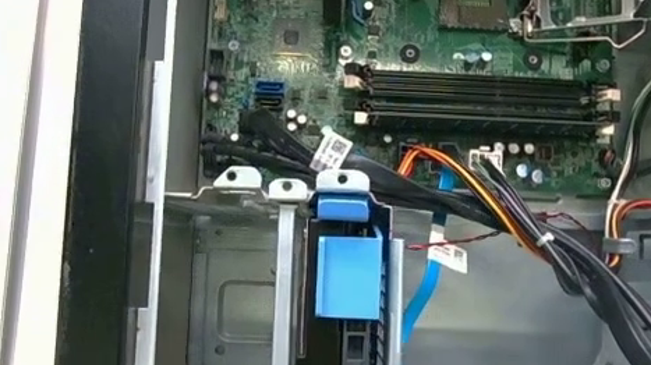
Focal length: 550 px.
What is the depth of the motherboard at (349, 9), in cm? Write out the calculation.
Actual size ≈ 22.8 cm
Opposite edges: (212, 0), (598, 26)
Size in pixels = √((598 - 212)² + (26 - 0)²) = 387 px
Distance from the camera = focal length · actual size / size in pixels = 550 · 22.8 / 387 = 32.4 cm
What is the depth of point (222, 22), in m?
0.333
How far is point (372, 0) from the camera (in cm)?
33.7
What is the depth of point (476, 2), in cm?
33.8
